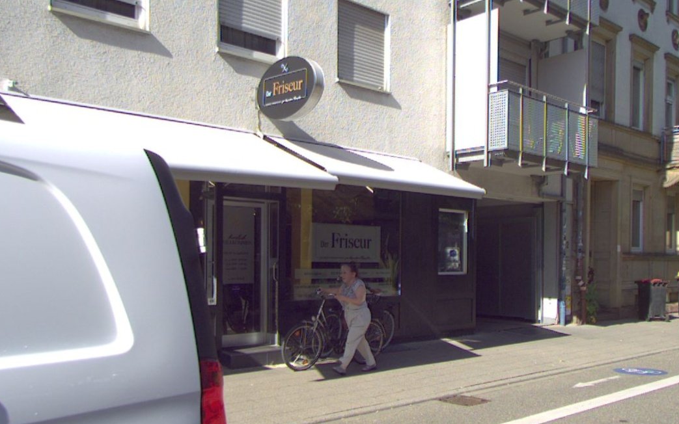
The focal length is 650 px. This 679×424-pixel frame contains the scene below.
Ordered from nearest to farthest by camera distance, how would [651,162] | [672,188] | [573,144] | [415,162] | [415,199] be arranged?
[415,162] < [415,199] < [573,144] < [651,162] < [672,188]

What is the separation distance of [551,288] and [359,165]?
8.08 meters

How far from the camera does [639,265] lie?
17579 mm

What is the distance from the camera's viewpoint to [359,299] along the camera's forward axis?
8.65 metres

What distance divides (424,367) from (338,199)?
431cm

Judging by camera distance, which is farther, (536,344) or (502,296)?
(502,296)

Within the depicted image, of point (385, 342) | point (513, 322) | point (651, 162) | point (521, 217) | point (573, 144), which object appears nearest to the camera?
point (385, 342)

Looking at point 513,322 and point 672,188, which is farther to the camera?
point 672,188

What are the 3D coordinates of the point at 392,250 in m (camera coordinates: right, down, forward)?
(0.95, 0.66, 11.39)

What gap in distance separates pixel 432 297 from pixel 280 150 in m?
4.93

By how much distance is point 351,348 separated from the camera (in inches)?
340

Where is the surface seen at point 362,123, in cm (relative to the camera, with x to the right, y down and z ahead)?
(40, -140, 1080)

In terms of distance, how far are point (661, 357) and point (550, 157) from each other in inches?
156

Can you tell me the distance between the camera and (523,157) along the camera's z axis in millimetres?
11660

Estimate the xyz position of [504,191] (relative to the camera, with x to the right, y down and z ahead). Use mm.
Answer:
(3515, -397, 13863)

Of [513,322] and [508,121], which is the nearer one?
[508,121]

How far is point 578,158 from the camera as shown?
1289 cm

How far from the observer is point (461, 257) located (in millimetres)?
12697

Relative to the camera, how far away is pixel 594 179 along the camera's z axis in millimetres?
17254

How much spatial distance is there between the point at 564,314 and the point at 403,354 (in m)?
6.42

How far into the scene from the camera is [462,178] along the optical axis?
34.5 ft

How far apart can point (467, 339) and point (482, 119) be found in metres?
3.84

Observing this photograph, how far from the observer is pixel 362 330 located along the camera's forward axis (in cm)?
867
